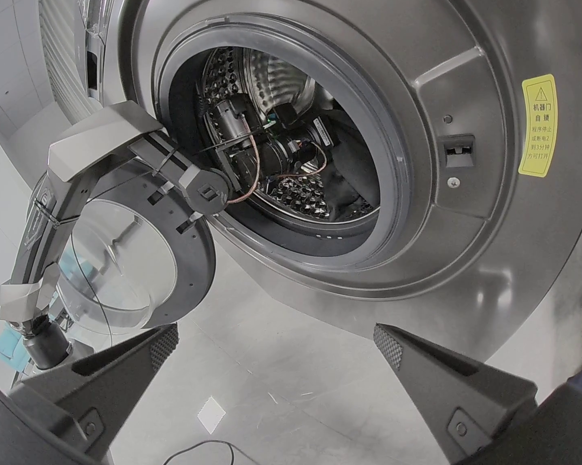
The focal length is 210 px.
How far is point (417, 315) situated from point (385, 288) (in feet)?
0.219

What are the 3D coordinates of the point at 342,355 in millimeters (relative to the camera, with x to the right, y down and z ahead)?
(130, 302, 474)

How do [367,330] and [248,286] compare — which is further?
[248,286]

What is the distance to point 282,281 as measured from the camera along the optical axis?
1.522ft

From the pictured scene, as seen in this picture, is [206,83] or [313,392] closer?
[206,83]

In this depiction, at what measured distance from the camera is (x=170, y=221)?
13.75 inches

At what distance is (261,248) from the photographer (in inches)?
15.85

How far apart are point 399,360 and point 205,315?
86.6 centimetres

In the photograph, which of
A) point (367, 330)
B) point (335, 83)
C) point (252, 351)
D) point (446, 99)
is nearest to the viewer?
point (446, 99)

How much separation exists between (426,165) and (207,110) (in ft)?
0.956

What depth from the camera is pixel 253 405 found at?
0.462m

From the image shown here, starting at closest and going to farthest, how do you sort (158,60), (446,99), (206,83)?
(446,99) → (158,60) → (206,83)

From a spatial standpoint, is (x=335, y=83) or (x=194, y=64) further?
(x=194, y=64)

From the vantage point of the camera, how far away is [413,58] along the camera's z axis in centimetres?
7.9

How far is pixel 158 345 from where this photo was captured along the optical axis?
0.246 feet

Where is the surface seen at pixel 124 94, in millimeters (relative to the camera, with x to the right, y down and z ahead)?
(-233, -195, 205)

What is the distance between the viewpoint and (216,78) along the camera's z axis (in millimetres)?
226

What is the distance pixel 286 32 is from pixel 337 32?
30 mm

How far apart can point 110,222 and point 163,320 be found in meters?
0.299

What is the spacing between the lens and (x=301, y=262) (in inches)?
13.12

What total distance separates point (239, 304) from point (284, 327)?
231 mm

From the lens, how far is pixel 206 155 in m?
0.324

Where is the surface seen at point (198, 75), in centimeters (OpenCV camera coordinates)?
(-11.1, -19.4, 20.3)
